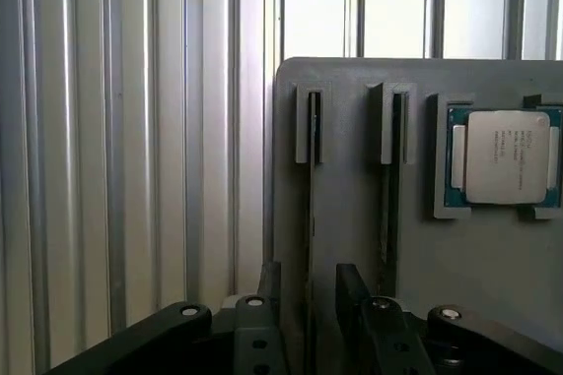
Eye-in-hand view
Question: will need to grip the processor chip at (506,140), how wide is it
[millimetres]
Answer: 38

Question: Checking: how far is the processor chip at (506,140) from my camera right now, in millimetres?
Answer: 173

